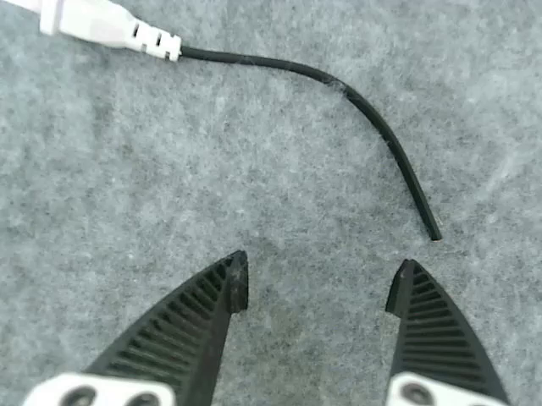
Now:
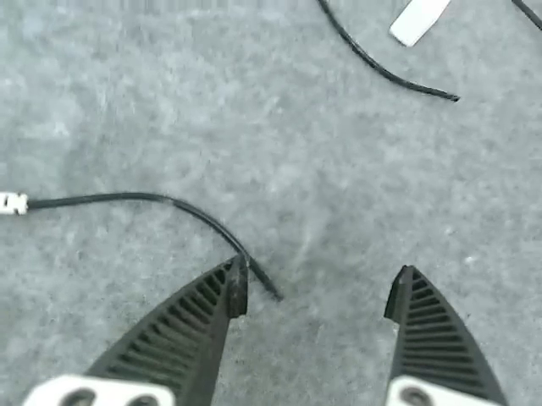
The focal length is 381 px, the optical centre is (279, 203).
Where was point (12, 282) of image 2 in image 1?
[151, 139]
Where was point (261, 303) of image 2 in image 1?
[412, 235]
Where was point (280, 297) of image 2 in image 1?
[436, 235]
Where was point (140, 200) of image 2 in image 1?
[303, 76]
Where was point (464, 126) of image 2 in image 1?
out of view
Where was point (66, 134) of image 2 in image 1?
out of view
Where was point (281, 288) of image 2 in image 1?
[439, 224]
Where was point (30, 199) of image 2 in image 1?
[184, 44]
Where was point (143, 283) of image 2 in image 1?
[290, 178]
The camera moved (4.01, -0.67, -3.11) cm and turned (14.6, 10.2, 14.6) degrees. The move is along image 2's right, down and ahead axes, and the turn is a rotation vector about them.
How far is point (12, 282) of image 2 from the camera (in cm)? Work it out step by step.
In image 1: (151, 139)
Lens distortion: small
Without the rotation = (151, 139) rotated by (-14.6, -10.2, -14.6) degrees = (69, 281)
Parallax in x = 69 − 12 = 57 px
Pixels from centre = 69 − 279 = -210 px
Depth = (focal length × move right − pixels from centre × move ahead) ÷ parallax = (381 × 4.01 − (-210) × (-3.11)) ÷ 57 = (1527.81 − 653.1) ÷ 57 = 874.71 ÷ 57 = 15.3 cm
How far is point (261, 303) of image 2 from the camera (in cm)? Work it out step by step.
In image 1: (412, 235)
Lens distortion: small
Without the rotation = (412, 235) rotated by (-14.6, -10.2, -14.6) degrees = (360, 305)
Parallax in x = 360 − 261 = 99 px
Pixels from centre = 360 − 279 = 81 px
Depth = (focal length × move right − pixels from centre × move ahead) ÷ parallax = (381 × 4.01 − 81 × (-3.11)) ÷ 99 = (1527.81 − (-251.91)) ÷ 99 = 1779.72 ÷ 99 = 18.0 cm
